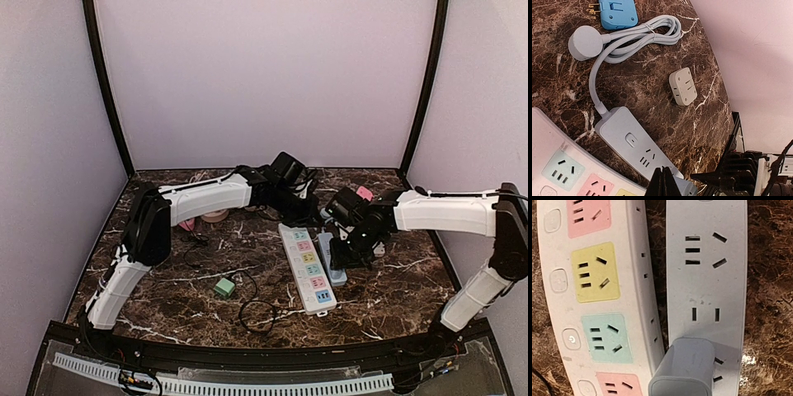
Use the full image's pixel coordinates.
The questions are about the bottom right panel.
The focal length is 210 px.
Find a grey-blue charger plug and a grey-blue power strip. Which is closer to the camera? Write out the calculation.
Grey-blue charger plug: at (684, 391), depth: about 8.1 cm
Grey-blue power strip: at (705, 247), depth: about 10.7 cm
Depths: 8.1 < 10.7
Closer: grey-blue charger plug
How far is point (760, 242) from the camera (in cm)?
12.9
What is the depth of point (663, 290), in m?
0.144
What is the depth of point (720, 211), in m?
0.102
